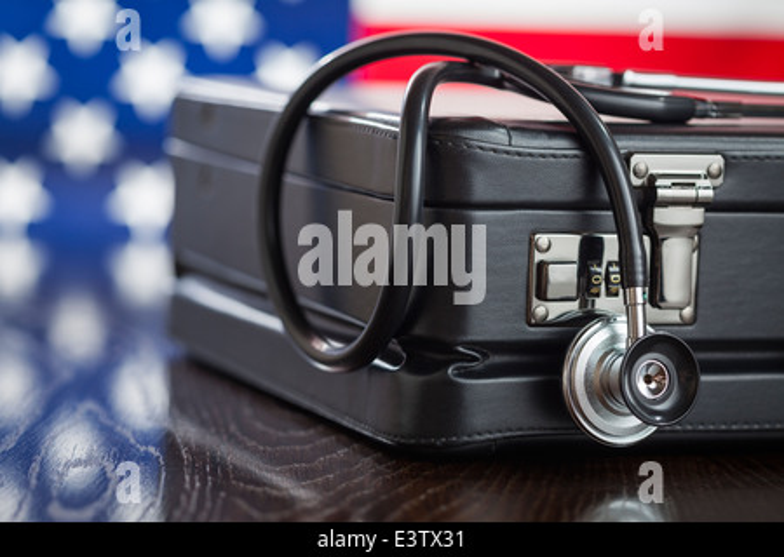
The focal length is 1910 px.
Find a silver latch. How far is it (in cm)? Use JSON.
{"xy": [675, 220], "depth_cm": 69.6}
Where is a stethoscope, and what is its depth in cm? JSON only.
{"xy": [600, 347], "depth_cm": 67.9}
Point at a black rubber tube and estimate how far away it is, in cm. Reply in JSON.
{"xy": [415, 183], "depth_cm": 66.7}
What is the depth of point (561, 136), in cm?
68.3
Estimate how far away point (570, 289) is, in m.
0.693
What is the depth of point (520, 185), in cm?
68.2
